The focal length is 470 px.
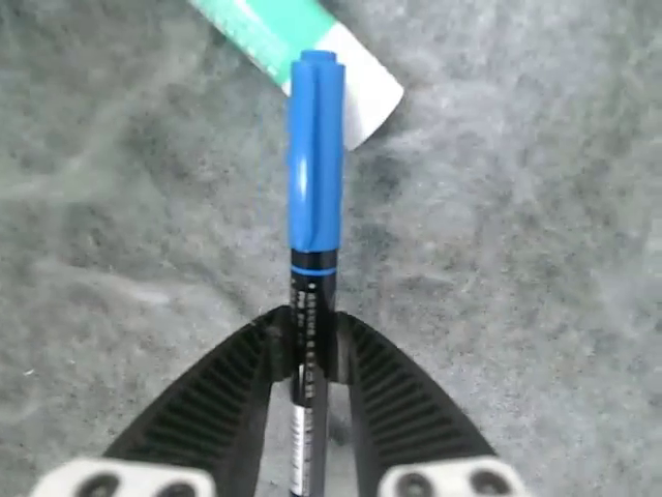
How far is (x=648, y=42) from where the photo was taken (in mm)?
120

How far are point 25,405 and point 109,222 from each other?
0.07 m

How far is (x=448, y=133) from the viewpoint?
0.13 metres

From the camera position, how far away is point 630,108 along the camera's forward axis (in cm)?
12.4

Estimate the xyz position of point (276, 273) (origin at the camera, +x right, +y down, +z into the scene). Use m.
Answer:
(-0.019, 0.007, 0.139)

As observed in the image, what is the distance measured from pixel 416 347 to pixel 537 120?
7.5cm

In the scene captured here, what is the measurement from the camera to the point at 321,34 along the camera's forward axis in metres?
0.11

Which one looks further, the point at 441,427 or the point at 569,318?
the point at 569,318

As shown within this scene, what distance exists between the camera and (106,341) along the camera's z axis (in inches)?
5.77

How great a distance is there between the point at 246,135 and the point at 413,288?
6.6 centimetres

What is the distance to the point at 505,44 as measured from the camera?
11.9 centimetres

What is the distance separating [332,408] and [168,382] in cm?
5.4

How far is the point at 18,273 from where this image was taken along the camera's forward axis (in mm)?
139

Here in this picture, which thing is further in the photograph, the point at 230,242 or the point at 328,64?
the point at 230,242

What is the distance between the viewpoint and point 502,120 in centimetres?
12.5

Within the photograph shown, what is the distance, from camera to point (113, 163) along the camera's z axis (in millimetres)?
128

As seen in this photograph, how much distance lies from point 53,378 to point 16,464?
0.137 feet

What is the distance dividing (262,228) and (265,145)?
0.02 meters

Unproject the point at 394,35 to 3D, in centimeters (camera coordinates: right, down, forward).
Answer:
(1.4, -5.4, 11.8)

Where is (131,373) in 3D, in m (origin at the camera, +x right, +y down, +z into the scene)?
(-0.067, 0.040, 0.150)

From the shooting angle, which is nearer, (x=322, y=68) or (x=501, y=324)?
(x=322, y=68)
